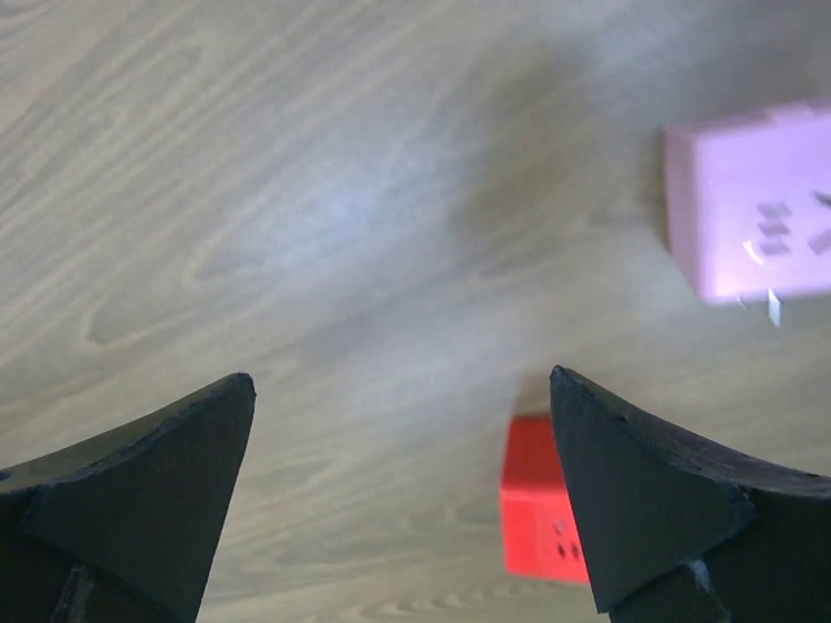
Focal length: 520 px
Operator: To get to the orange rectangular plastic socket block @ column 540, row 541, must the pink cube socket move right or left in the picture?
[a] right
[b] left
Robot: [b] left
Operator: Seen from the camera, does the orange rectangular plastic socket block @ column 540, row 541 have to move closer or farther to get over to the pink cube socket?
[a] farther
[b] closer
Robot: [b] closer
Operator: In the image, to move the orange rectangular plastic socket block @ column 540, row 541 to the pink cube socket, is the direction down or up?
[a] down
[b] up
Robot: [b] up
